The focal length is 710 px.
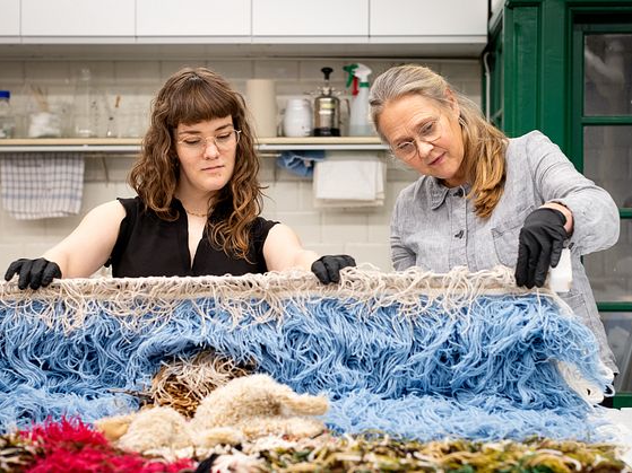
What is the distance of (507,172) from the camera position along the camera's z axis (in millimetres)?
1516

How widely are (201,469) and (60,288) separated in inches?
20.2

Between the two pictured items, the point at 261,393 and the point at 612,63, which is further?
the point at 612,63

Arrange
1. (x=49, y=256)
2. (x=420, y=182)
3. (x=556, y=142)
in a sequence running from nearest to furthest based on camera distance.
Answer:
(x=49, y=256)
(x=420, y=182)
(x=556, y=142)

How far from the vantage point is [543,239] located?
3.49 ft

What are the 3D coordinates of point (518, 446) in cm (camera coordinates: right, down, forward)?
(26, 27, 89)

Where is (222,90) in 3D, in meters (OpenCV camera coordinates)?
(-0.20, -0.31, 1.50)

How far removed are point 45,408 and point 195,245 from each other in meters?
0.56

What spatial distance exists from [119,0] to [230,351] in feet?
6.86

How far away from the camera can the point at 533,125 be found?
8.07 ft

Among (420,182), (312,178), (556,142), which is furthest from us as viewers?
(312,178)

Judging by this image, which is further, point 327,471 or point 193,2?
point 193,2

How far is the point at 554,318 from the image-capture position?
107cm

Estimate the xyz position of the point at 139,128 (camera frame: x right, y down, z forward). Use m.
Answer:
(-0.76, -0.47, 3.05)

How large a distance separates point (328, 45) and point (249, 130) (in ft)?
4.67

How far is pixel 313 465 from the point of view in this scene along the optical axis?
0.81m

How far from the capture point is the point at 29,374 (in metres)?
1.19

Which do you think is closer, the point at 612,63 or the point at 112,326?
the point at 112,326

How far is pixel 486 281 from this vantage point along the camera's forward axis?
112 centimetres

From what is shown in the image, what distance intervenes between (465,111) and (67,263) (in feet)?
2.99

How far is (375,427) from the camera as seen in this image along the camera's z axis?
97 cm

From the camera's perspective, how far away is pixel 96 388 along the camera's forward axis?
1.19 m

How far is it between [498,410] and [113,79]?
103 inches
